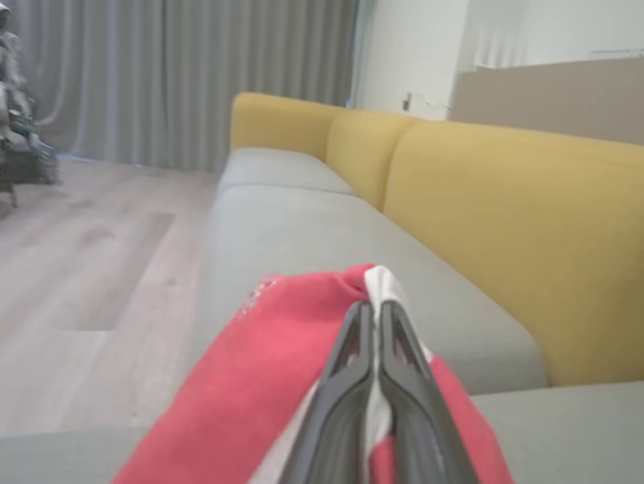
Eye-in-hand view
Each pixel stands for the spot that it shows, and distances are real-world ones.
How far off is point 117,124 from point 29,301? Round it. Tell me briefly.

Estimated: 2.5 m.

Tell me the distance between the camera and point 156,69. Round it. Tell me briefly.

It's about 3.3 m away.

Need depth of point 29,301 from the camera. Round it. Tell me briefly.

Looks like 1.2 m.

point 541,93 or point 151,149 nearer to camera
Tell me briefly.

I'd say point 541,93.

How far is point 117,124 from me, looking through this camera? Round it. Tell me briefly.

3.4 m, roughly.

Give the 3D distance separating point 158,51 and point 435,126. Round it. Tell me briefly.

They're about 2.7 m apart.

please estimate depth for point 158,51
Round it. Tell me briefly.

Estimated at 3.3 m.

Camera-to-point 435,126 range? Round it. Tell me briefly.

About 1.3 m from the camera.

